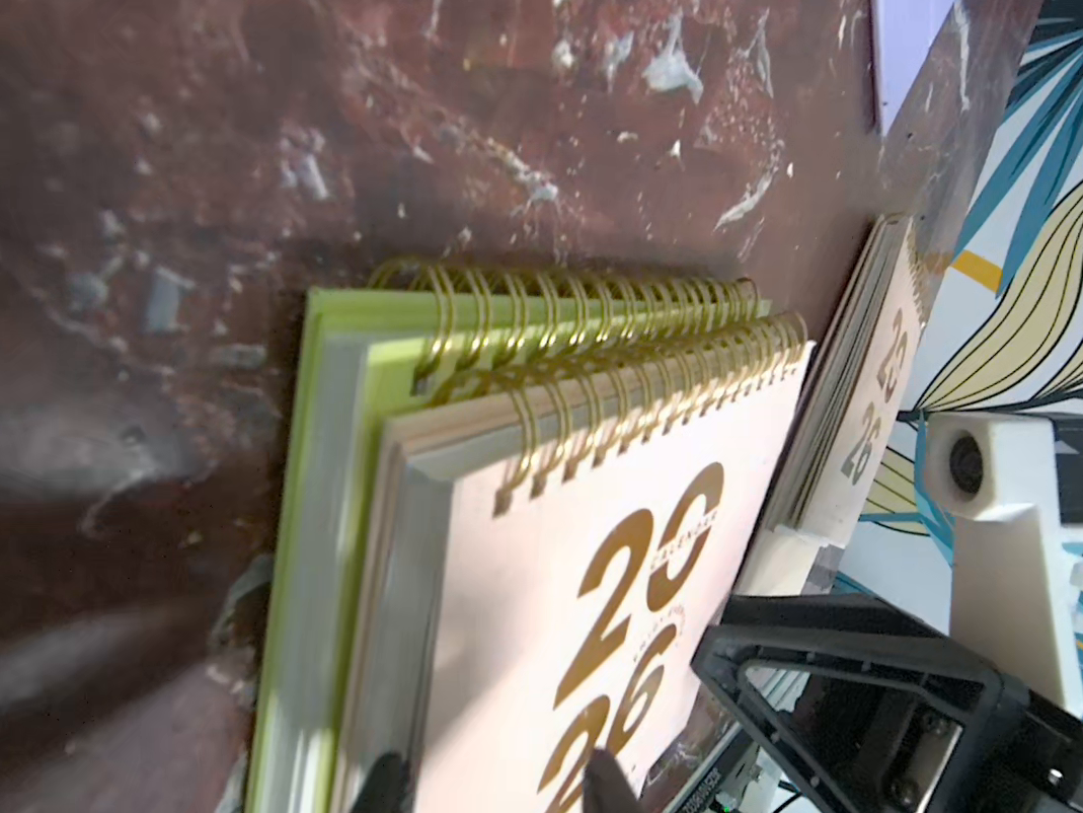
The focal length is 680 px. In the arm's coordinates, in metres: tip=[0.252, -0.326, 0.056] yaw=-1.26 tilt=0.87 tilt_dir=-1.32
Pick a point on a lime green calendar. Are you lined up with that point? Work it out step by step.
Lime green calendar: at (283, 631)
Going straight down, the gripper lands at: (451, 740)
Offset right in the image ≈ -0.010 m
Offset up in the image ≈ 0.012 m
Image right, in the arm's axes = (cos(yaw), sin(yaw)) = (cos(-1.26), sin(-1.26)) = (0.306, -0.952)
Image up, in the arm's axes = (-sin(yaw), cos(yaw)) = (0.952, 0.306)
Move = offset right * image right + offset up * image up = -0.010 * (0.306, -0.952) + 0.012 * (0.952, 0.306) = (0.008, 0.013) m
Target = tip + move = (0.252, -0.326) + (0.008, 0.013) = (0.260, -0.313) m
Distance to move = sqrt(0.008^2 + 0.013^2) = 0.015 m
Lined up (within 0.02 m)? 0.015 < 0.02, so yes
